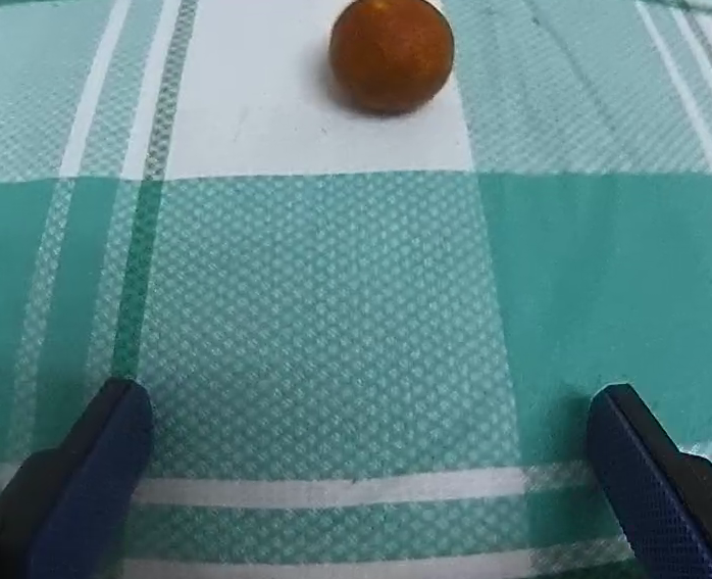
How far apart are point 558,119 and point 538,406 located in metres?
0.080

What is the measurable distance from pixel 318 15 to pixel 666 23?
11.9 centimetres

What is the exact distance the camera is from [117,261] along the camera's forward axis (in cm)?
13.5

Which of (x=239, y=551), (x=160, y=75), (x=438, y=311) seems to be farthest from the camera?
(x=160, y=75)

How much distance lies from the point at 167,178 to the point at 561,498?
0.373 ft

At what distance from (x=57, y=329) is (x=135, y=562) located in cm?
5.3

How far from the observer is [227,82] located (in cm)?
16.2

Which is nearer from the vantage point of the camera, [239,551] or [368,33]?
[239,551]

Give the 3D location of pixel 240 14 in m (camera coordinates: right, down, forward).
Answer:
(-0.035, -0.082, 0.175)

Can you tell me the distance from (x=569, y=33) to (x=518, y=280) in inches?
3.60

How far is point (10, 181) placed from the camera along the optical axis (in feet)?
0.473

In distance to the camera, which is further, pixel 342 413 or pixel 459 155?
pixel 459 155

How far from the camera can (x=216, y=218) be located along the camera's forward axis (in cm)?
14.2

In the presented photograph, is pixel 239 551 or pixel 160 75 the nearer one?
pixel 239 551

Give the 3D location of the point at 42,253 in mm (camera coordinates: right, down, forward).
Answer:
(-74, -7, 135)

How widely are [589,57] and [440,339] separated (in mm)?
104

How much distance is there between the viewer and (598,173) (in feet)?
0.496

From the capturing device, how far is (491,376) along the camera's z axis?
126 mm

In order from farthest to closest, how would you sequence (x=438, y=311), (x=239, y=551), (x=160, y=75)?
1. (x=160, y=75)
2. (x=438, y=311)
3. (x=239, y=551)

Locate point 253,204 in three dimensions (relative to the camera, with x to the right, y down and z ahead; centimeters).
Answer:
(-2.4, -1.9, 14.4)

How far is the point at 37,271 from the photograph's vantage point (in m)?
0.133

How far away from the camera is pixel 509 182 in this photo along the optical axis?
0.149m

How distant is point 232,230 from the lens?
5.53 inches
